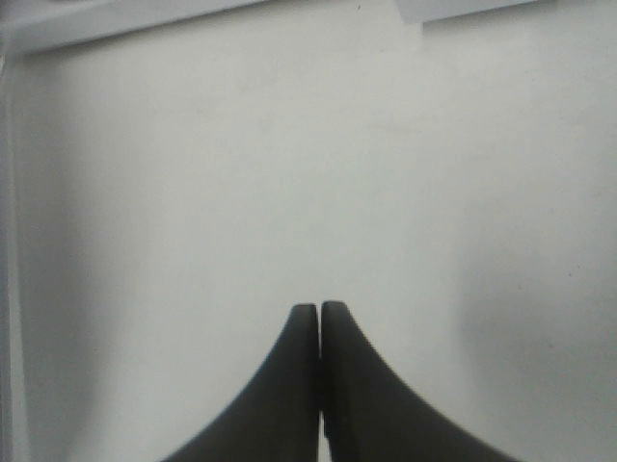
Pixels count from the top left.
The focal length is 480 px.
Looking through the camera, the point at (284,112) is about 26.7 cm away.
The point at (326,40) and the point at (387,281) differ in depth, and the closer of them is the point at (387,281).
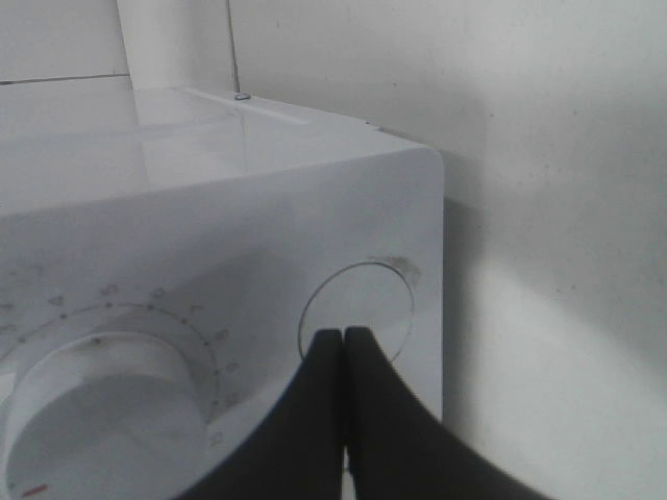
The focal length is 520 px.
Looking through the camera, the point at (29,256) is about 10.1 cm away.
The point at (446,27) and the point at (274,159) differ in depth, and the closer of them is the point at (274,159).
